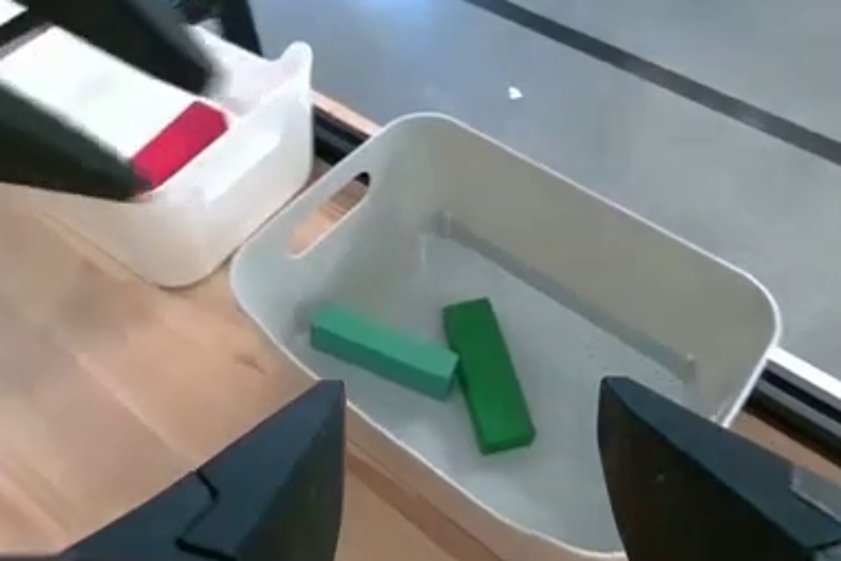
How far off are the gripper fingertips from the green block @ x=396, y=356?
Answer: Close to 22.6cm.
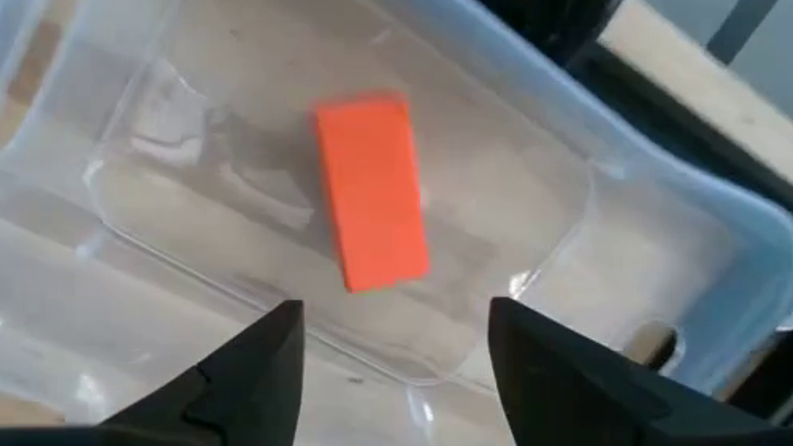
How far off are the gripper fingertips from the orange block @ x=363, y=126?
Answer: Close to 7.0cm.
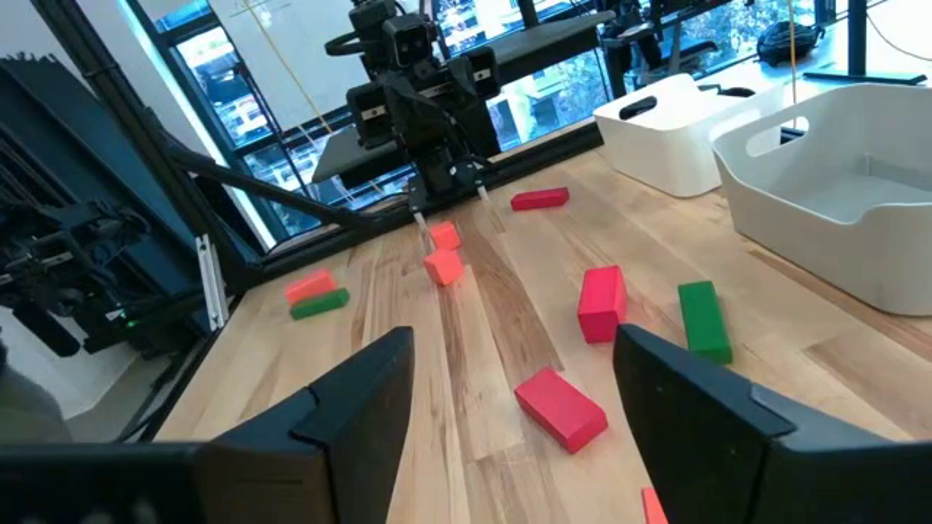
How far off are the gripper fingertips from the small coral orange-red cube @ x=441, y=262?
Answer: Close to 42.1cm.
